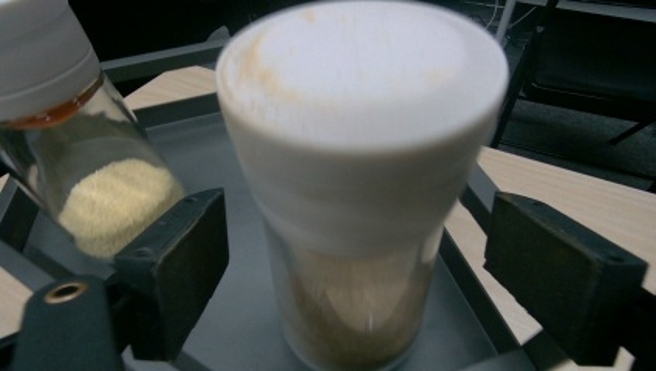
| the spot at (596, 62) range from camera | 1.16 meters |
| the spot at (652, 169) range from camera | 1.49 meters |
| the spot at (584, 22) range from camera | 1.36 meters |
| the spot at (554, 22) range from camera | 1.36 meters |
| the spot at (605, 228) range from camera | 0.35 meters |
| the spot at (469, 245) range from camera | 0.35 meters |
